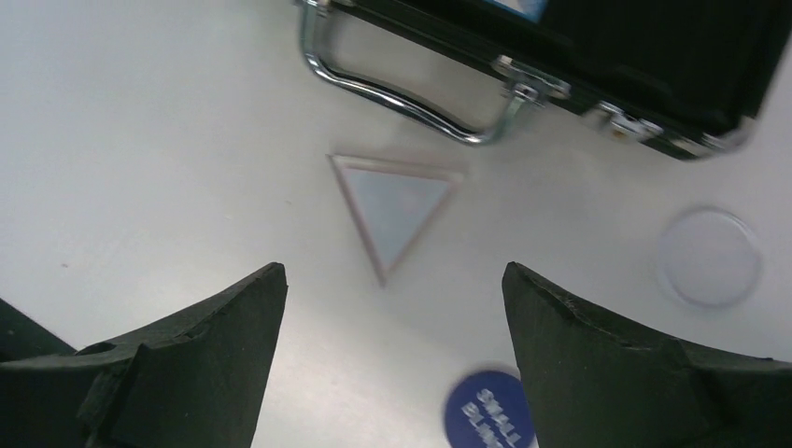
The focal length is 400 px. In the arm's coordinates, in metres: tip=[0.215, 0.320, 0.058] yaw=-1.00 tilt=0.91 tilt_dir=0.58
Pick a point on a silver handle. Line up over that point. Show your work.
Silver handle: pixel (402, 98)
Spot straight below the gripper: (396, 260)
Error right in the picture ≈ 0.003 m
Error up in the picture ≈ 0.080 m
Picture right, in the arm's axes = (cos(yaw), sin(yaw)) = (cos(-1.00), sin(-1.00)) = (0.540, -0.841)
Picture up, in the arm's axes = (-sin(yaw), cos(yaw)) = (0.841, 0.540)
Move = error right × picture right + error up × picture up = 0.003 × (0.540, -0.841) + 0.080 × (0.841, 0.540) = (0.069, 0.041) m
Target = tip + move = (0.215, 0.320) + (0.069, 0.041) = (0.284, 0.361) m
Distance to move = √(0.069² + 0.041²) = 0.080 m
Lined up to begin with (within 0.02 m)? 0.080 ≥ 0.02, so no
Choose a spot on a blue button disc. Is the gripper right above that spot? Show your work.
Blue button disc: pixel (490, 421)
Spot straight below the gripper: (396, 260)
Error right in the picture ≈ 0.047 m
Error up in the picture ≈ -0.080 m
Picture right, in the arm's axes = (cos(yaw), sin(yaw)) = (cos(-1.00), sin(-1.00)) = (0.540, -0.841)
Picture up, in the arm's axes = (-sin(yaw), cos(yaw)) = (0.841, 0.540)
Move = error right × picture right + error up × picture up = 0.047 × (0.540, -0.841) + (-0.080) × (0.841, 0.540) = (-0.042, -0.083) m
Target = tip + move = (0.215, 0.320) + (-0.042, -0.083) = (0.173, 0.237) m
Distance to move = √((-0.042)² + (-0.083)²) = 0.093 m
Lined up (within 0.02 m)? 0.093 ≥ 0.02, so no
